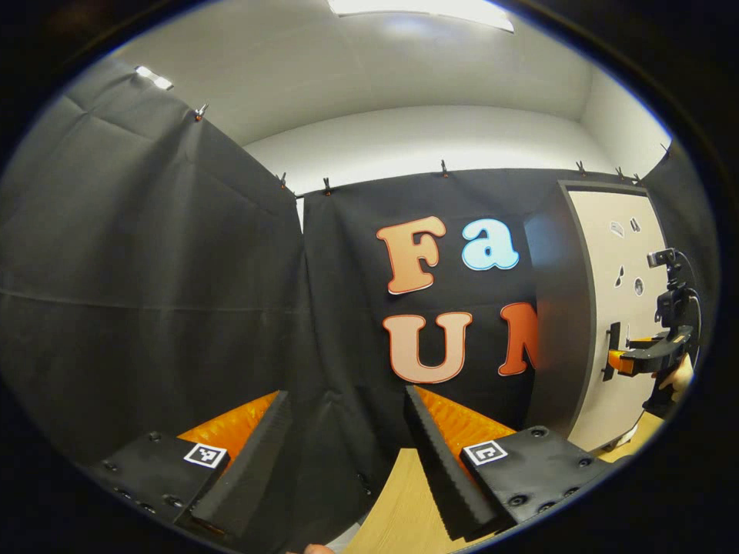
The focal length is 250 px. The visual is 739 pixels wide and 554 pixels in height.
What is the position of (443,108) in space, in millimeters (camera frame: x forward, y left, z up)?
(1764, -772, 1839)

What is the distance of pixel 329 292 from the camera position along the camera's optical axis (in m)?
1.06

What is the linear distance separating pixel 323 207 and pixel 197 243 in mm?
821

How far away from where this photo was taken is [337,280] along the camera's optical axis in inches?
42.32

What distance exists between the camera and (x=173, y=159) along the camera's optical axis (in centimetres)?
35.5

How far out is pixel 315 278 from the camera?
1062 millimetres

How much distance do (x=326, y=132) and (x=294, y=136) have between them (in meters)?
0.38

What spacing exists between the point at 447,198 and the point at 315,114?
204.2cm

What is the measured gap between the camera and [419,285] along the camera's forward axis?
973 millimetres

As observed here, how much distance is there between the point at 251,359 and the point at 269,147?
2607mm

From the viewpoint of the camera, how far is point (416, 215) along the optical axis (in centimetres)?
105.2

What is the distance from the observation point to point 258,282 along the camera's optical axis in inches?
27.20

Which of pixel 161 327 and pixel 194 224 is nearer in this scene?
pixel 161 327

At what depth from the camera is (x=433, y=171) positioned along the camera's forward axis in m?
1.10

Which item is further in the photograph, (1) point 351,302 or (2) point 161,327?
(1) point 351,302

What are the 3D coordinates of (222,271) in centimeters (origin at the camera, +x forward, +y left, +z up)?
(53.3, 36.2, 1.5)

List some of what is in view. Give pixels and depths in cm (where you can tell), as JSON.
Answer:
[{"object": "white wall", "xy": [423, 139], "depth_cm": 174.2}, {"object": "pale wooden table", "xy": [399, 507]}, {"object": "bright light panel", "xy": [423, 9]}]

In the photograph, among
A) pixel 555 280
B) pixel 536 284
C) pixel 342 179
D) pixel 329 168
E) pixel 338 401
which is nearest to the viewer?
pixel 555 280
